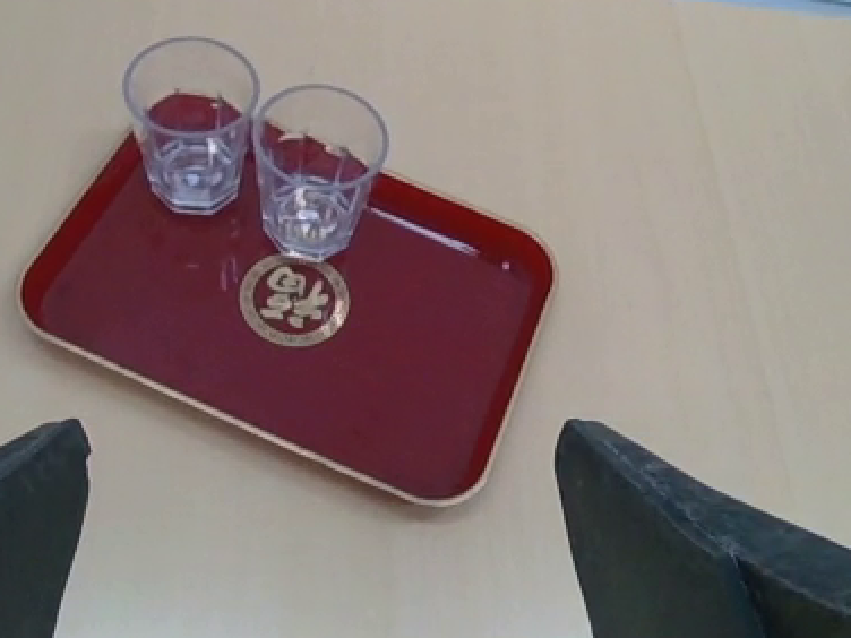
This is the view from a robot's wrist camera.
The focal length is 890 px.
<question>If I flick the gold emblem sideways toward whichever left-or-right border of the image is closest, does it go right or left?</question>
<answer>left</answer>
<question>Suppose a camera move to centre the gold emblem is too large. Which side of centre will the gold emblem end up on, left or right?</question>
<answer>right</answer>
